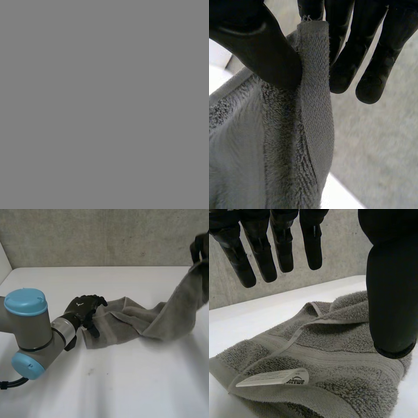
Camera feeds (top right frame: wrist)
the point at (340, 136) range from camera: 70.0 centimeters
sensor-to-point at (397, 164) distance: 60.6 centimeters
depth of the point at (353, 136): 67.9 centimeters
depth of the point at (401, 71): 61.9 centimeters
